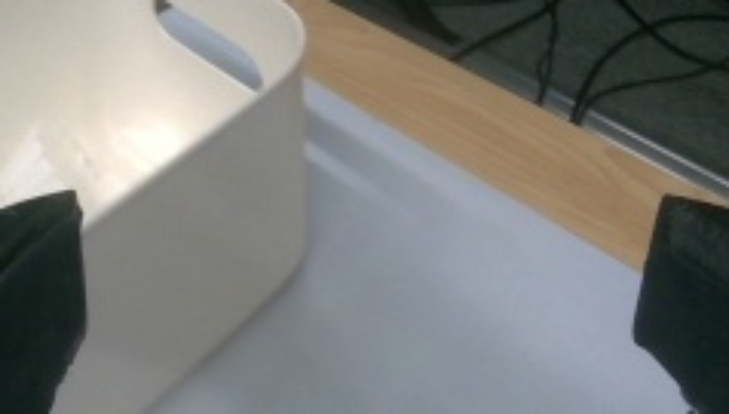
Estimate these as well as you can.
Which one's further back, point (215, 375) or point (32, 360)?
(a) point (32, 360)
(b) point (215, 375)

b

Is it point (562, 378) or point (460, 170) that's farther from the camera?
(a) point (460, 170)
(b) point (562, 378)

a

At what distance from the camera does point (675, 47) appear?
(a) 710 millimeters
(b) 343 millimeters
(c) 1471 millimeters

c

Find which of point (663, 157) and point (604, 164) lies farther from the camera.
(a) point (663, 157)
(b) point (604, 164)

a

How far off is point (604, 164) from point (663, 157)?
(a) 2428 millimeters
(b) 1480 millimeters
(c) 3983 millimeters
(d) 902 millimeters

d

